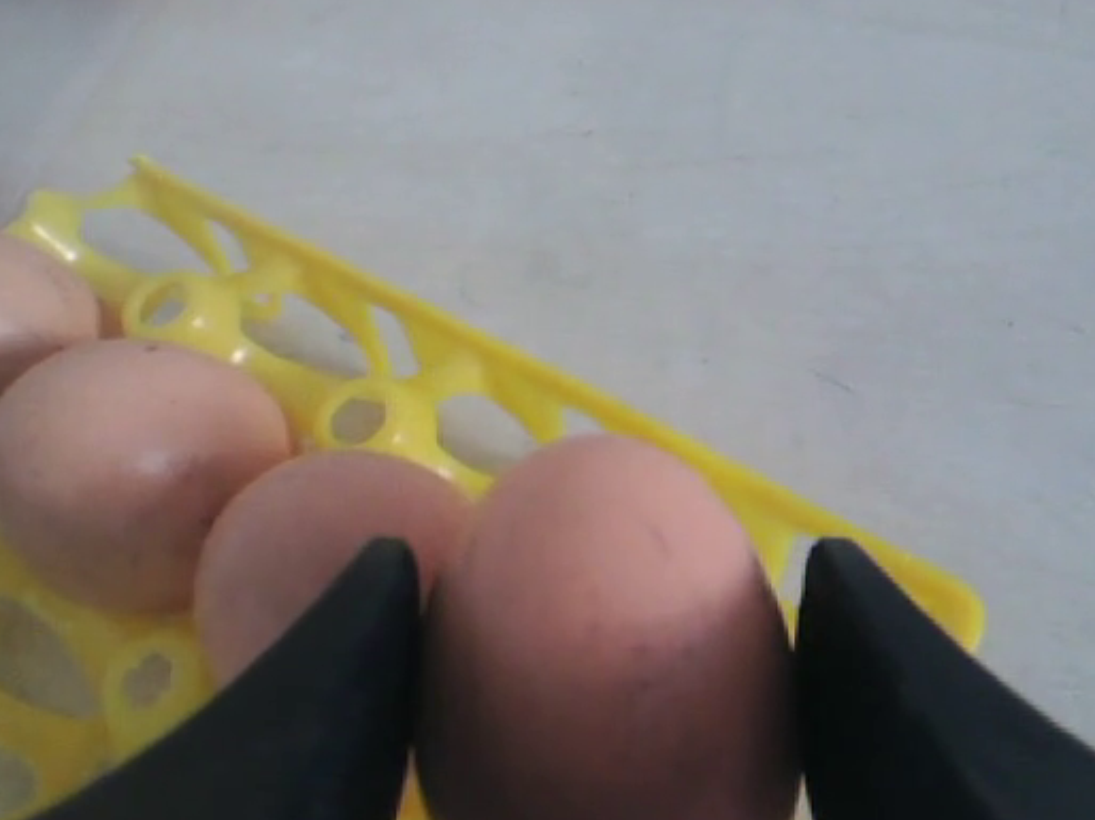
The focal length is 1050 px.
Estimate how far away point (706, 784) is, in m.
0.10
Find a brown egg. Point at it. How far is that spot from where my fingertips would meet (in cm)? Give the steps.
Where the fingertips would meet: pixel (613, 612), depth: about 12.0 cm
Brown egg: pixel (606, 742), depth: about 9.9 cm
Ahead = object depth - fingertip depth = 9.9 - 12.0 = -2.1 cm
Right of the fingertips: about -0.1 cm
Down from the fingertips: about 0.6 cm
Total distance = sqrt(ahead^2 + right^2 + down^2) = sqrt((-2.1)^2 + (-0.1)^2 + 0.6^2) = 2.2 cm
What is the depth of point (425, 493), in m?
0.15
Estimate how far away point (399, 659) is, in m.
0.10
